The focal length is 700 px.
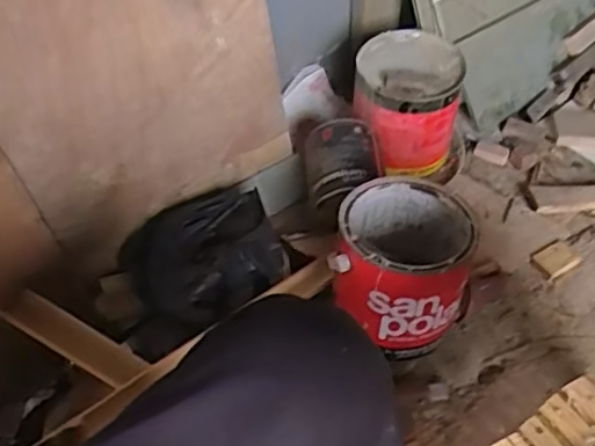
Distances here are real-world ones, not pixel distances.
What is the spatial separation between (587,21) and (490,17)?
0.199 meters

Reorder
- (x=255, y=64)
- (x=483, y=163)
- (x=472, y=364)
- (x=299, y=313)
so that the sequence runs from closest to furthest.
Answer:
(x=299, y=313), (x=472, y=364), (x=255, y=64), (x=483, y=163)

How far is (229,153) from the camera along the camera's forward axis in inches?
37.83

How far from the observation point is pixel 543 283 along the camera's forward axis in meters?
0.909

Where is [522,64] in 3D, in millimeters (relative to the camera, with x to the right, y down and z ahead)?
(362, -255, 1122)

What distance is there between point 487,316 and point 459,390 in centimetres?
11.9

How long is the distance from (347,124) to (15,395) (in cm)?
54.0

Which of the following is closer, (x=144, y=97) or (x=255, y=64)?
(x=144, y=97)

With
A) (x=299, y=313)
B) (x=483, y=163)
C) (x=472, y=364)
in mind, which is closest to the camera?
(x=299, y=313)

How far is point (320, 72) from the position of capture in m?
1.106

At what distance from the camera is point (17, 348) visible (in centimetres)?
77.8

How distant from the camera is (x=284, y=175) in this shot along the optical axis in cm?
102.6

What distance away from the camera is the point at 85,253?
0.879 meters

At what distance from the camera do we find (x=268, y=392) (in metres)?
0.337

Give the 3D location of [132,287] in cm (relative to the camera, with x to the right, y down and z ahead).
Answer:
(-21.0, 8.3, 89.1)

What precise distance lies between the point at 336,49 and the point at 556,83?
0.364 m

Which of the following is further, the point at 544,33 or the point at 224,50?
the point at 544,33

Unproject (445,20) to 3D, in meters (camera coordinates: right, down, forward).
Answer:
(0.226, -0.308, 1.062)

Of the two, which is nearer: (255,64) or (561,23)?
(255,64)

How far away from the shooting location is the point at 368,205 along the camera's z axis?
0.824 metres

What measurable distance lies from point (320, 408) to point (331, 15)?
0.846m

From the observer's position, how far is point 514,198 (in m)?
1.012

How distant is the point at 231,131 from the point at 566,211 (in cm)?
48.5
